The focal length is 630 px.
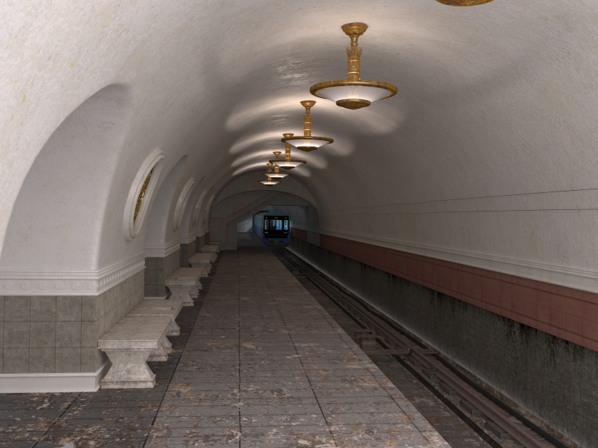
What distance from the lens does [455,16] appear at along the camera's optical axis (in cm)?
643

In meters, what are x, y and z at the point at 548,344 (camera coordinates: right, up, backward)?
(3.43, -1.66, -8.69)

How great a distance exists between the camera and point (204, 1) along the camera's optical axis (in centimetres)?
490

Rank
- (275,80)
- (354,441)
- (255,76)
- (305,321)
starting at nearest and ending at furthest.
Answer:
(354,441)
(255,76)
(275,80)
(305,321)

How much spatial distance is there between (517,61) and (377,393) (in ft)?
12.5

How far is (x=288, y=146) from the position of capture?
16839 mm

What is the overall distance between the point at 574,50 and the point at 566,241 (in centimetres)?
292

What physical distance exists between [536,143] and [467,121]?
1.49 meters

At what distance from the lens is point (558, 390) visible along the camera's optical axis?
841 centimetres

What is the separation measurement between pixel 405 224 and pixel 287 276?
4.94 meters

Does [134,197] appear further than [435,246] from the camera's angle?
No

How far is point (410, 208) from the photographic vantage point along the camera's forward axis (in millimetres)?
14884

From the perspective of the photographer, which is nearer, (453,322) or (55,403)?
(55,403)

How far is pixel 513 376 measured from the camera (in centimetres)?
976

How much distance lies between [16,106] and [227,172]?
19.8 m

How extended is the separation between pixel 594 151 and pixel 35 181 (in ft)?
19.1

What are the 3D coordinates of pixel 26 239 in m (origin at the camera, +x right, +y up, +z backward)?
(-2.74, -0.15, -6.45)

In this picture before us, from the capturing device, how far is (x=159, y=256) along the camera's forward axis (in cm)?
1247

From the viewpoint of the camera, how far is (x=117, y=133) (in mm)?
5993

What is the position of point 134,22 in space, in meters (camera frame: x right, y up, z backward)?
(-1.09, 1.34, -4.21)

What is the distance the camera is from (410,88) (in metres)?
9.40

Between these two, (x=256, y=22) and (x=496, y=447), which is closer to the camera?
(x=256, y=22)

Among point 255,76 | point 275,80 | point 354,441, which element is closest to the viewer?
point 354,441
